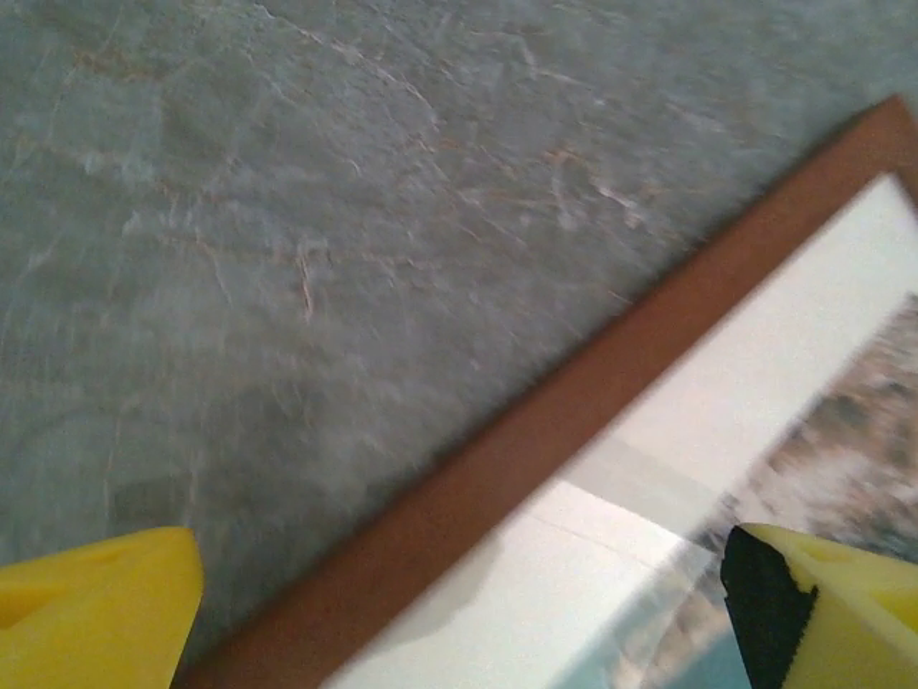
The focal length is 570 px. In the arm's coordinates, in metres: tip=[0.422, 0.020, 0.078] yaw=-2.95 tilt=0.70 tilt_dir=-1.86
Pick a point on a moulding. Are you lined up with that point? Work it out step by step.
Moulding: pixel (574, 416)
Going straight down, the gripper lands at: (380, 513)
Gap right in the picture ≈ 0.055 m
Gap up in the picture ≈ 0.024 m
Picture right, in the arm's axes = (cos(yaw), sin(yaw)) = (cos(-2.95), sin(-2.95)) = (-0.982, -0.190)
Picture up, in the arm's axes = (-sin(yaw), cos(yaw)) = (0.190, -0.982)
Move = gap right · picture right + gap up · picture up = 0.055 · (-0.982, -0.190) + 0.024 · (0.190, -0.982) = (-0.049, -0.034) m
New position = tip + move = (0.422, 0.020) + (-0.049, -0.034) = (0.373, -0.014) m
Length of the move = √((-0.049)² + (-0.034)²) = 0.060 m
Lined up (within 0.02 m)? 0.060 ≥ 0.02, so no
